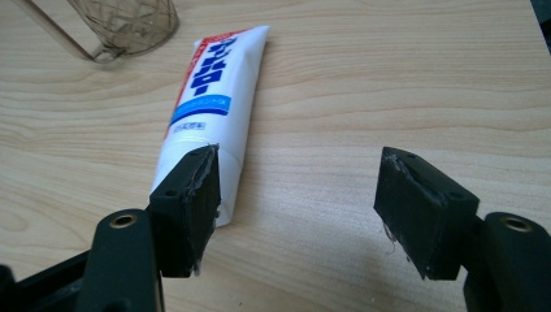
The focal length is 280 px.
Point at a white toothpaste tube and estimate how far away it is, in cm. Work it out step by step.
Position in the image: (211, 116)
Endpoints: (174, 112), (248, 127)
Size in the image = sqrt((248 - 174)^2 + (127 - 112)^2) = 76 px
Real size ≈ 3.8 cm
Depth = focal length * real size / size in the image = 280 * 3.8 / 76 = 14.0 cm
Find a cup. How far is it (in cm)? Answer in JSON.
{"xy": [133, 24], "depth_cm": 23.1}
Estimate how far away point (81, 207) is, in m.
0.165
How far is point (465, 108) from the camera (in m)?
0.153
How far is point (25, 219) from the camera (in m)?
0.168
